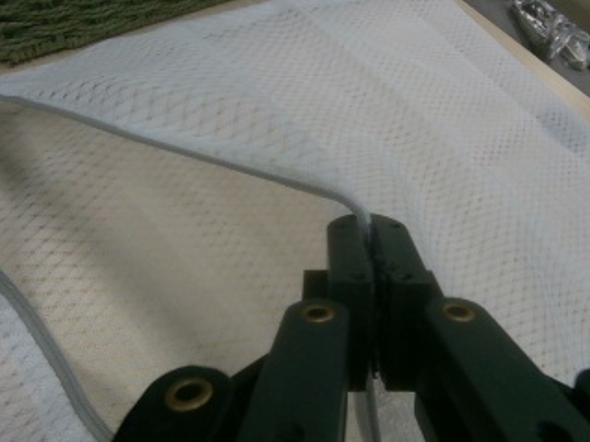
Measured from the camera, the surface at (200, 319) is 18.7 centimetres away.
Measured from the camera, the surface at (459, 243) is 24.1 centimetres away.
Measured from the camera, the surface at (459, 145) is 29.0 centimetres away.
